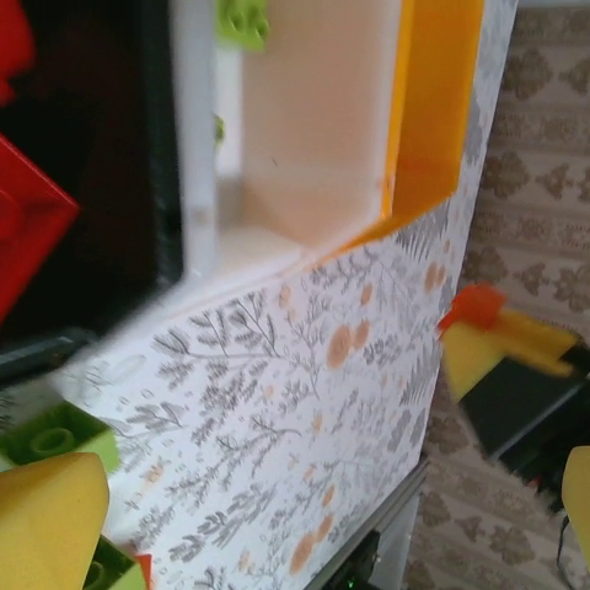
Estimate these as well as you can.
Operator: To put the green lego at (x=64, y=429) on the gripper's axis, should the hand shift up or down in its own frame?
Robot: down
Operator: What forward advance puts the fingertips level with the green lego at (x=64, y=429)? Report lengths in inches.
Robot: 2.8 in
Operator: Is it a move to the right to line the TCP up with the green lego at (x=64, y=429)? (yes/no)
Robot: no
